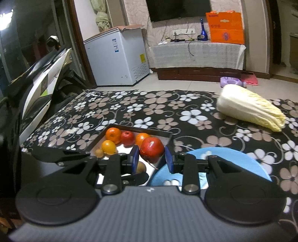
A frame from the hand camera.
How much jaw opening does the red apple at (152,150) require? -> It's about 2.6 cm across.
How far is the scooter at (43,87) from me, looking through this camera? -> Looks like 88.7 cm.
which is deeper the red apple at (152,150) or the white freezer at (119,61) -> My answer is the white freezer.
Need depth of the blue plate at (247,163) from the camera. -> That's 18.7 cm.
